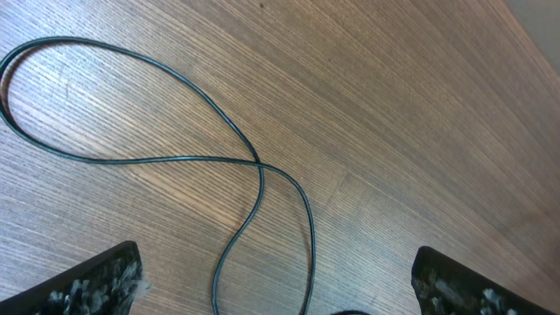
Q1. Estimate how far from the lens the surface at (x=157, y=142) is. Answer in mm. Leave out the unit.
A1. 211

Q2. Tell me whether the surface at (x=466, y=213) is closer to the camera than the surface at (x=360, y=219).
A2. No

Q3. how far is it the surface at (x=157, y=142) to the surface at (x=340, y=69)
Answer in mm. Leave out the unit.
A3. 171

Q4. Work out how far the surface at (x=303, y=178) is from the surface at (x=466, y=213). Answer in mm. Leave out the unit.
A4. 218

Q5. Please estimate how far the surface at (x=354, y=125) lies from the surface at (x=386, y=107). Answer in mm. Leave out the unit.
A5. 42

Q6. what depth is the surface at (x=340, y=69) at
Answer in mm. Leave out the unit.
A6. 263

